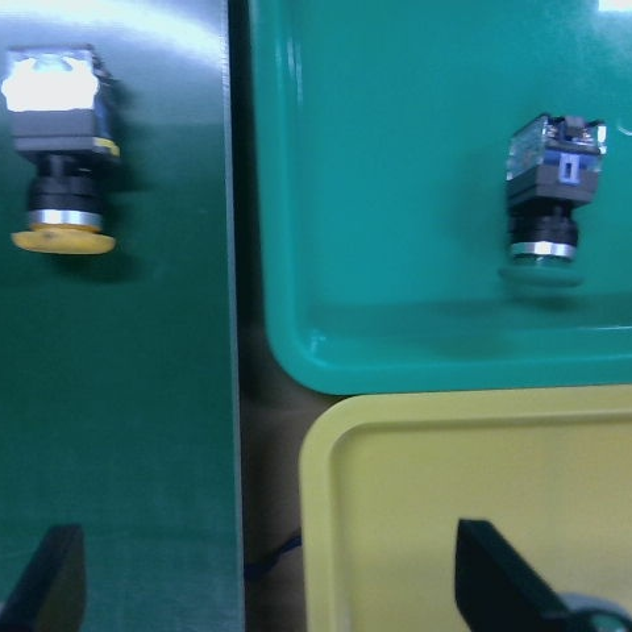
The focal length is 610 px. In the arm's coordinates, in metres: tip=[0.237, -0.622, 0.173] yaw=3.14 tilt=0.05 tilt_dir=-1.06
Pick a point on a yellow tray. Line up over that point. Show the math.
Yellow tray: at (541, 461)
Where the gripper would land: (253, 408)
Gap right in the image ~ 0.154 m
Gap up in the image ~ -0.031 m
Image right, in the arm's axes = (cos(yaw), sin(yaw)) = (cos(3.14), sin(3.14)) = (-1.000, 0.002)
Image up, in the arm's axes = (-sin(yaw), cos(yaw)) = (-0.002, -1.000)
Move = gap right * image right + gap up * image up = 0.154 * (-1.000, 0.002) + (-0.031) * (-0.002, -1.000) = (-0.154, 0.031) m
Target = tip + move = (0.237, -0.622) + (-0.154, 0.031) = (0.083, -0.591) m
Length of the move = sqrt((-0.154)**2 + 0.031**2) = 0.157 m
Lined up before the move (within 0.02 m)? 0.157 >= 0.02, so no
